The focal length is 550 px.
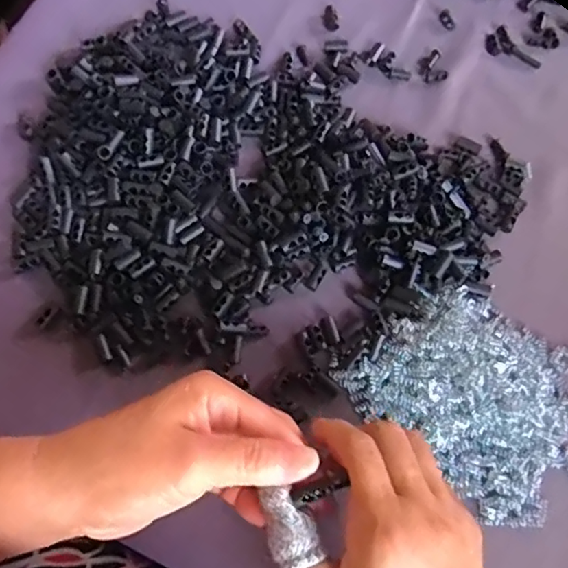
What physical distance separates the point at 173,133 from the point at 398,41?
19.4cm

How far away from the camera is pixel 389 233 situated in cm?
35.9

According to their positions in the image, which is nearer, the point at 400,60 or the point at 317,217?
the point at 317,217

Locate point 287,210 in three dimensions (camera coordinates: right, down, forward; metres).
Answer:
(0.002, -0.049, 0.369)

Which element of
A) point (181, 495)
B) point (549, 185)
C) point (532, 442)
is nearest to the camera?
point (181, 495)

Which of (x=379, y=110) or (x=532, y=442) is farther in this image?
(x=379, y=110)

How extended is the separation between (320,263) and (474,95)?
0.605 ft

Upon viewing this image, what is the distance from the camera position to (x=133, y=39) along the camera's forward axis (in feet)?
1.35

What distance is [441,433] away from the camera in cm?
33.2

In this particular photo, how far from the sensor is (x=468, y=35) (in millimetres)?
433

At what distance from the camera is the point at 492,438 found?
1.088 ft

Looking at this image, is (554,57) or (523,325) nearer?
(523,325)

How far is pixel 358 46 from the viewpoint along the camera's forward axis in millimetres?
425

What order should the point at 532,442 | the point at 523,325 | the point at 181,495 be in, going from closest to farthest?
the point at 181,495 < the point at 532,442 < the point at 523,325

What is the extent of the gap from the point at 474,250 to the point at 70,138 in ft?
0.96

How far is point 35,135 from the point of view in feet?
1.28

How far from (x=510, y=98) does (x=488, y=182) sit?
0.08m

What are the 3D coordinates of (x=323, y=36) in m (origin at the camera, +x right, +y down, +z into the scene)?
(0.031, -0.195, 0.429)

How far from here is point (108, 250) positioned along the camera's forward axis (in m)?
0.35

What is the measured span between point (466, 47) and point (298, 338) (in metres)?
0.27

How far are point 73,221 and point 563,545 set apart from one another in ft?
1.23

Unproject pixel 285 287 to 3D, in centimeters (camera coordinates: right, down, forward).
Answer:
(0.1, 0.3, 36.4)

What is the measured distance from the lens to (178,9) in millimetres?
426
